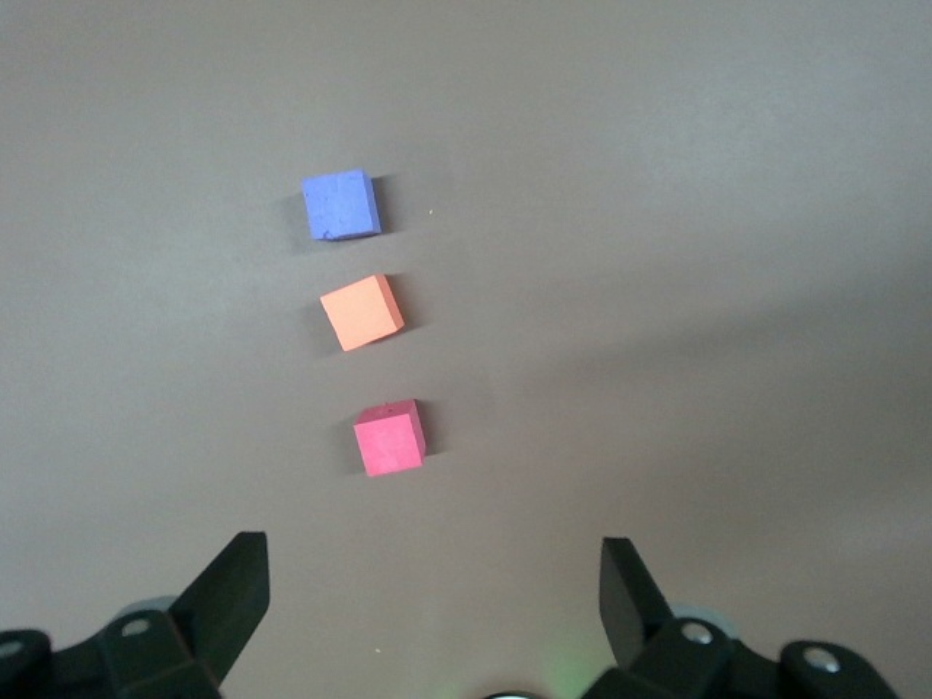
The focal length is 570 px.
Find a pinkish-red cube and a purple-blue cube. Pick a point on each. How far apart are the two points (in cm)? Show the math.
Pinkish-red cube: pixel (389, 440), depth ≈ 59.0 cm
Purple-blue cube: pixel (341, 204), depth ≈ 54.7 cm
Difference in the image plane ≈ 23.9 cm
Depth difference = 59.0 - 54.7 = 4.3 cm
Straight-line distance = √(difference in the image plane² + depth difference²) = √(23.9² + 4.3²) = 24.3 cm
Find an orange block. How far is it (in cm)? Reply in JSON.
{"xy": [361, 313], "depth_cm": 55.9}
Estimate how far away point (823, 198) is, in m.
0.61
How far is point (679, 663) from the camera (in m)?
0.10
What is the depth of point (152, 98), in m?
0.58
